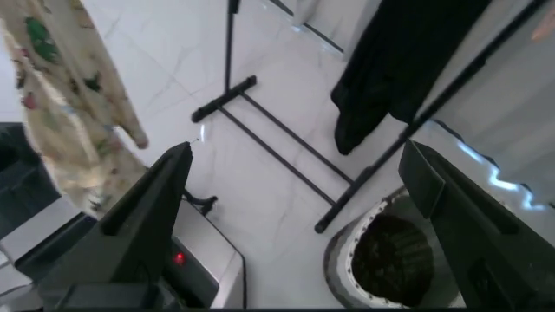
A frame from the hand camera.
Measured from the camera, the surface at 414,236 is 1.01 meters away.
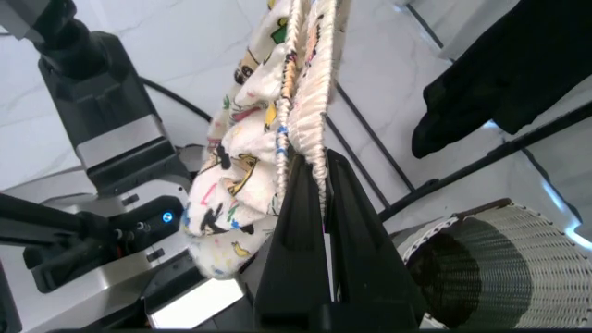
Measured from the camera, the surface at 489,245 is 0.90 meters away.
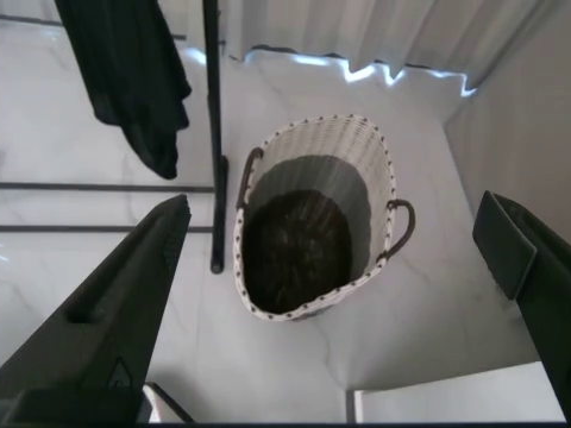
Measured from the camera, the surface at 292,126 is 0.85 meters away.
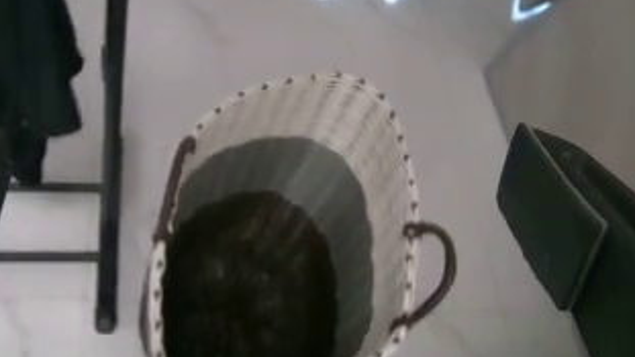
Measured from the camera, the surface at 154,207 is 1.24 meters away.
